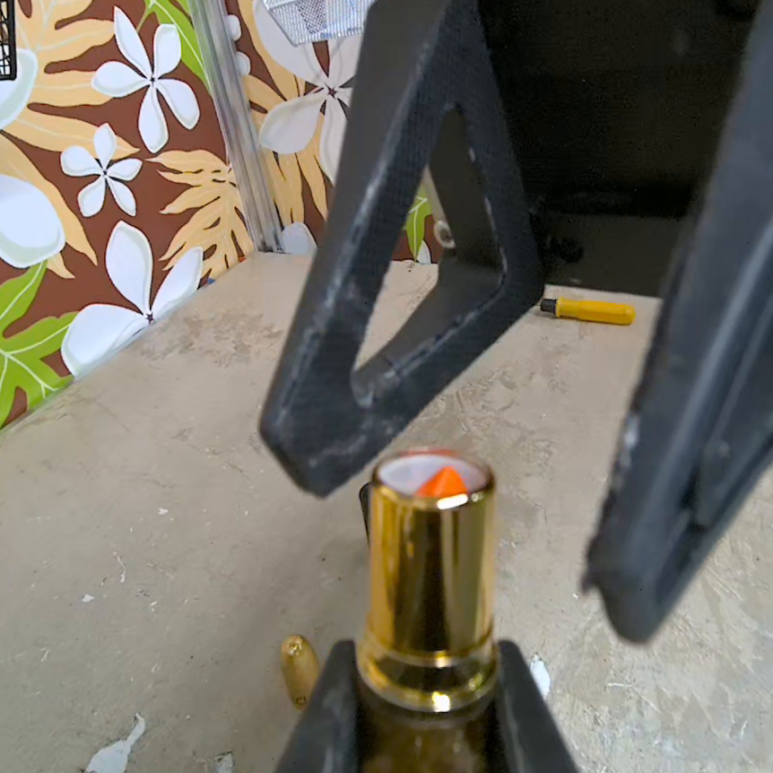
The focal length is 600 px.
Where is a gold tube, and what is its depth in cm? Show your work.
Location: (427, 648)
Endpoints: (357, 666), (496, 666)
Size in the image = 496 - 357 = 139 px
Real size ~ 1.8 cm
Distance from the camera = focal length * real size / size in the image = 600 * 1.8 / 139 = 7.8 cm
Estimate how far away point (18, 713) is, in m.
0.330
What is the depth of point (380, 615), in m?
0.075
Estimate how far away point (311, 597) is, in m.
0.370
